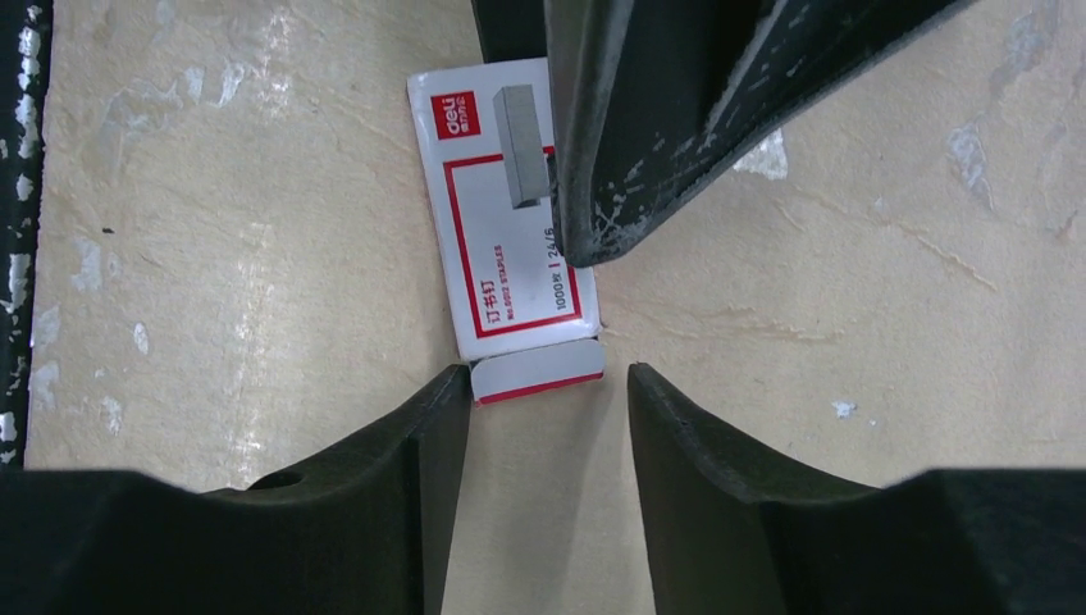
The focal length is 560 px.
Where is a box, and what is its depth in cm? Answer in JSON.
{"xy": [500, 231], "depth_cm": 13.9}
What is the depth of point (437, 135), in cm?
13.2
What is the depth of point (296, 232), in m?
0.141
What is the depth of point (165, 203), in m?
0.134
